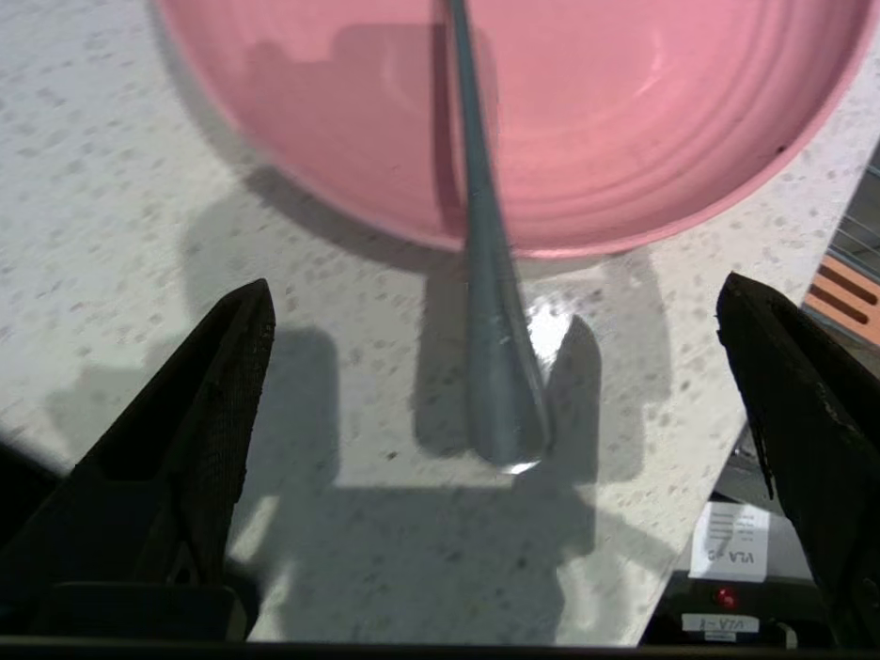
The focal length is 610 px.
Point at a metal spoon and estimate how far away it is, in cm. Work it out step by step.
Pixel: (509, 409)
Edges: (472, 48), (515, 473)
Size in the image = √((515 - 472)² + (473 - 48)²) = 427 px
Real size ≈ 12.0 cm
Distance from the camera = focal length · real size / size in the image = 610 · 12.0 / 427 = 17.1 cm
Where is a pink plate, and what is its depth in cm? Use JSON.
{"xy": [664, 85], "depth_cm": 17.6}
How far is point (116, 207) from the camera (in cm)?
16.8
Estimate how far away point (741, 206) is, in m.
0.181
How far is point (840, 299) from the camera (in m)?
0.498
